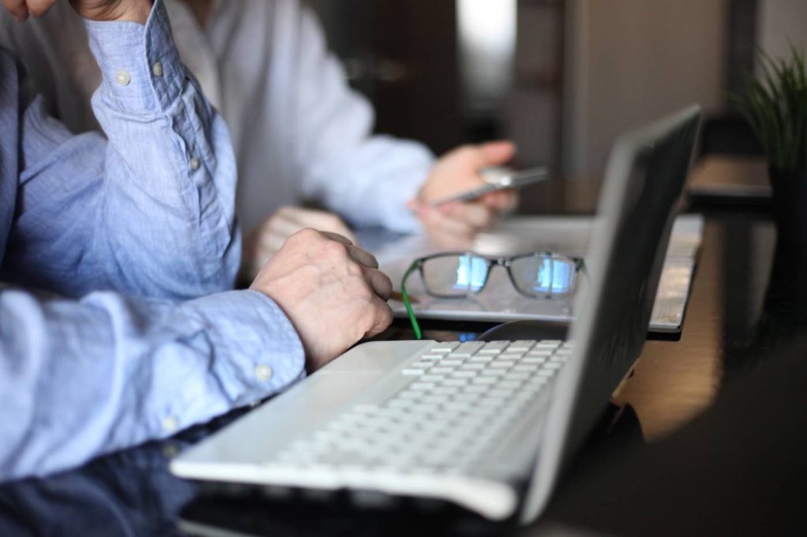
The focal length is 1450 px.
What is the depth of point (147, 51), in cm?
107.4
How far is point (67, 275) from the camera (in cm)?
122.9
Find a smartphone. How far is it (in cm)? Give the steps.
Pixel: (500, 182)
Edges: (432, 204), (547, 168)
Apparent span = sqrt((547 - 432)**2 + (204 - 168)**2) = 121 px
Real span ~ 13.2 cm
Depth = focal length * real span / apparent span = 1450 * 13.2 / 121 = 158.2 cm
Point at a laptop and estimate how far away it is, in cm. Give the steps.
Pixel: (477, 389)
Edges: (187, 477), (699, 119)
Apparent span = sqrt((699 - 187)**2 + (477 - 119)**2) = 625 px
Real span ~ 34.0 cm
Depth = focal length * real span / apparent span = 1450 * 34.0 / 625 = 78.9 cm
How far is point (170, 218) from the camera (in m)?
1.141
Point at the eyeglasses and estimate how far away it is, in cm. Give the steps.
Pixel: (478, 272)
Edges: (401, 282), (583, 269)
Apparent span = sqrt((583 - 401)**2 + (282 - 269)**2) = 182 px
Real span ~ 14.7 cm
Depth = focal length * real span / apparent span = 1450 * 14.7 / 182 = 117.1 cm
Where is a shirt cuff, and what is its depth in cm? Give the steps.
Pixel: (250, 344)
Edges: (219, 294), (279, 390)
Apparent span = sqrt((279 - 219)**2 + (390 - 294)**2) = 113 px
Real span ~ 7.2 cm
Depth = focal length * real span / apparent span = 1450 * 7.2 / 113 = 92.4 cm
